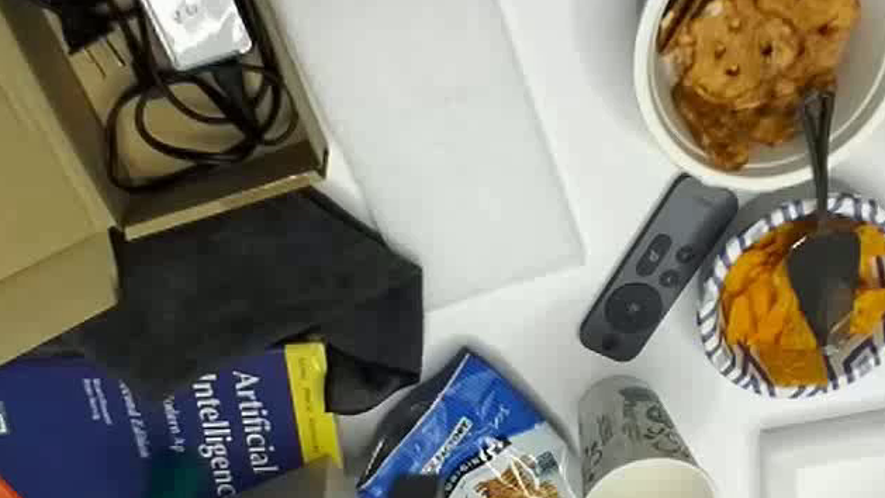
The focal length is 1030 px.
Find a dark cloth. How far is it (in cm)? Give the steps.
Location: (270, 275)
Edge pixels: (120, 287), (423, 308)
Span in pixels = √((423 − 120)² + (308 − 287)²) = 304 px
Real span ≈ 17.7 cm
Distance = focal length × real span ÷ span in pixels = 1030 × 17.7 ÷ 304 = 60.0 cm
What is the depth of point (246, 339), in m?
0.605
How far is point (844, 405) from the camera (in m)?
0.760
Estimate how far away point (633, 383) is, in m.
0.725
